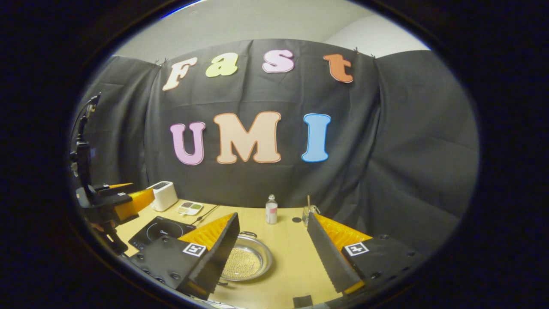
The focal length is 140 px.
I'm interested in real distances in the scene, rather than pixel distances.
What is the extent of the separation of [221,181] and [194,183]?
0.210 metres

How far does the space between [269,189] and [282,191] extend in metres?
0.081

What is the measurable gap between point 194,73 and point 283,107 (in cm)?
66.7

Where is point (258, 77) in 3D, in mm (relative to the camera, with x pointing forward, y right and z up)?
(657, -94, 517)

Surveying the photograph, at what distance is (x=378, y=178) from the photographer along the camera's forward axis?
2.200 feet

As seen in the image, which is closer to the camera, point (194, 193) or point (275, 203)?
point (275, 203)

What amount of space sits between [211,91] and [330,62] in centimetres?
78.1

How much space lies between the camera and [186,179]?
0.773 metres

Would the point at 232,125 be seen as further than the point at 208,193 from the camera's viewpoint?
No

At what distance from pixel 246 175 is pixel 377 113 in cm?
95.2

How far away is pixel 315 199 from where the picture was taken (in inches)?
32.50

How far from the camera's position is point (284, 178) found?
79.2 centimetres

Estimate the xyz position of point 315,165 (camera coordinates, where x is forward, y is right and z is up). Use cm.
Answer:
(79.4, 24.2, -5.4)

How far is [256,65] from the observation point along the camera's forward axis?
2.090ft

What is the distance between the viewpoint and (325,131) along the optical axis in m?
0.740

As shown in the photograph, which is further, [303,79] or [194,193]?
[194,193]

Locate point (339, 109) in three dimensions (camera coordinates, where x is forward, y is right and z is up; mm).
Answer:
(713, 388, 331)

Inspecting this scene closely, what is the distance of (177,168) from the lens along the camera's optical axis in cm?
75.7

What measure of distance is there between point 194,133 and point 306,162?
0.695 m

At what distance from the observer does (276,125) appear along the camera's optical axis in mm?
719

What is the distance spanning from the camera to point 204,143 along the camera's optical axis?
724 mm
